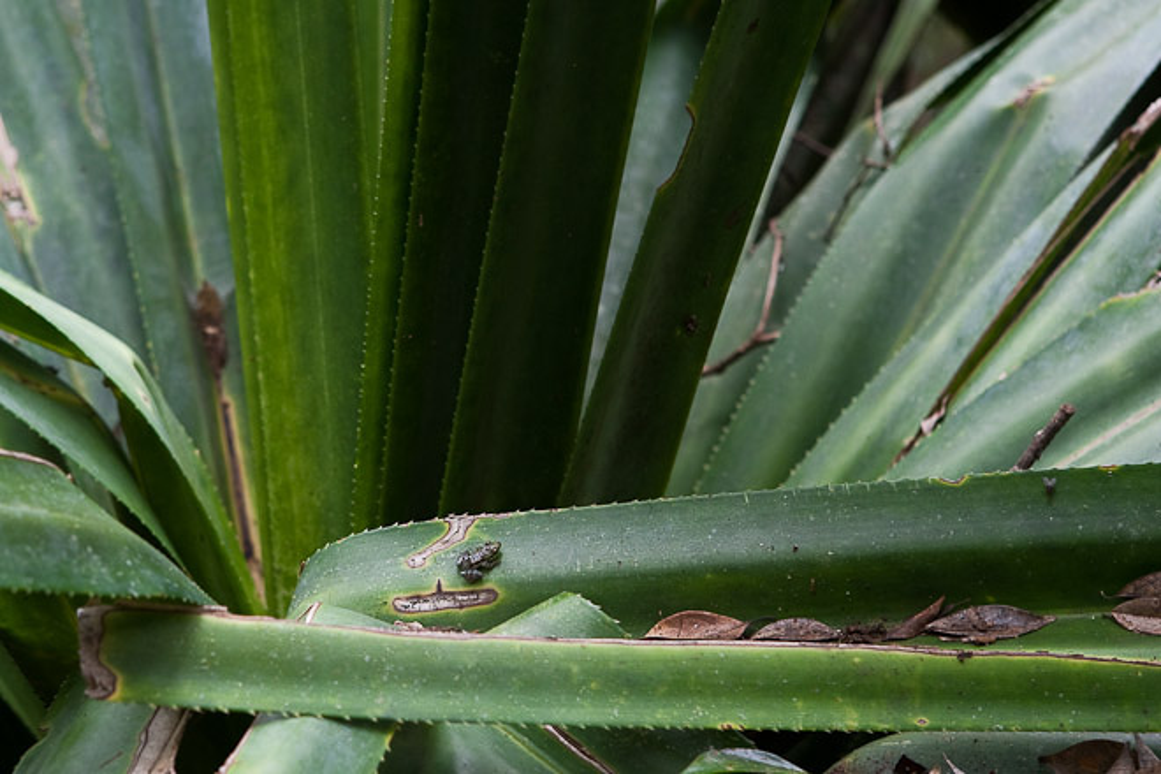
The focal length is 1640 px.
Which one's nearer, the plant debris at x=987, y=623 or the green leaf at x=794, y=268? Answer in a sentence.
The nearer one is the plant debris.
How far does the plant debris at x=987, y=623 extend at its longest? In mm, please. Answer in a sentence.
I make the plant debris at x=987, y=623 about 52mm.
